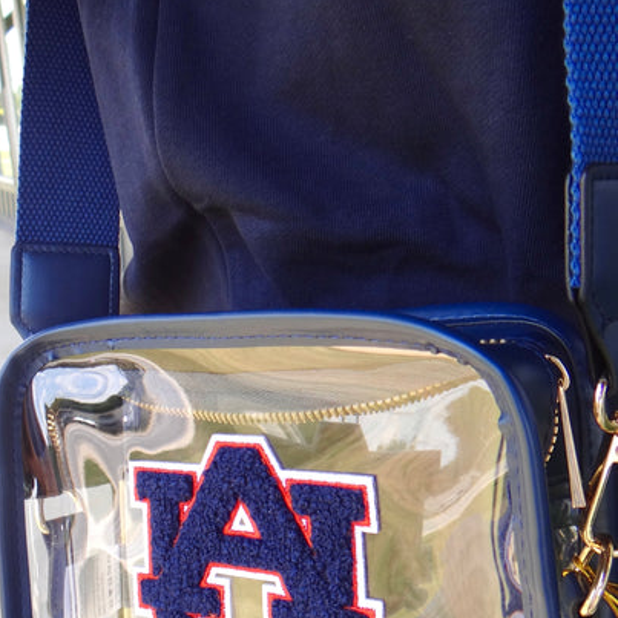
The length of the gold zipper pull is about 5.2 cm.
In the comparison between the chenille au patch and the navy shoulder strap located at (60, 161), the closer to the camera is the chenille au patch.
